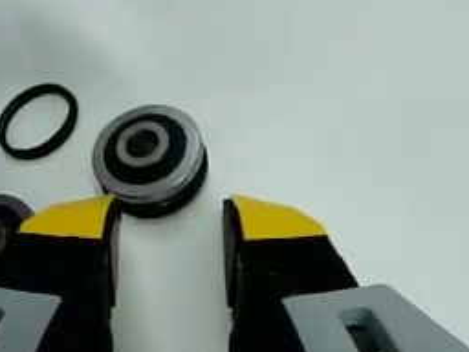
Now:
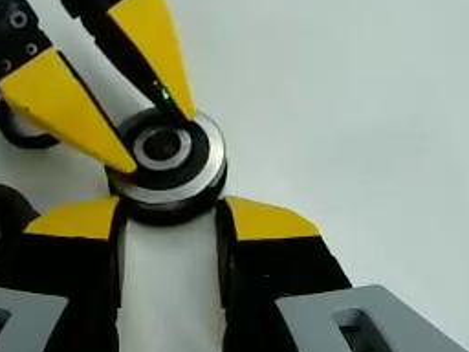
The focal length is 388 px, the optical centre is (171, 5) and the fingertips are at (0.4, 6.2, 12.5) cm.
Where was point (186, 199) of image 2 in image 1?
[170, 191]
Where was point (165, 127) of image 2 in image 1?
[145, 125]
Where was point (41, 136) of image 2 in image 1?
[37, 147]
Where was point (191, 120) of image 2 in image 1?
[167, 116]
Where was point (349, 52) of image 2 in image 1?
[326, 34]
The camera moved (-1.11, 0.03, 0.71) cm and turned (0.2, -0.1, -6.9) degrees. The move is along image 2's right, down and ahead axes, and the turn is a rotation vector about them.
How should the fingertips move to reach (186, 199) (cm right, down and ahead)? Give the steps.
Match in image 1: (170, 191)
Lens distortion: too large to triangulate
Depth by eye ≈ 11.2 cm
Right of the camera ≈ 0.5 cm
Down from the camera ≈ 6.2 cm
Offset = (right, down, depth) − fingertips = (0.5, 6.2, 11.2) − (0.4, 6.2, 12.5) = (0.1, 0.0, -1.3) cm
Between the fingers? yes
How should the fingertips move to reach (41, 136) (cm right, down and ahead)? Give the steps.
Match in image 1: (37, 147)
Lens distortion: too large to triangulate
Depth by eye ≈ 15.3 cm
Right of the camera ≈ -5.6 cm
Down from the camera ≈ 5.6 cm
Offset = (right, down, depth) − fingertips = (-5.6, 5.6, 15.3) − (0.4, 6.2, 12.5) = (-6.0, -0.6, 2.8) cm
Between the fingers? no
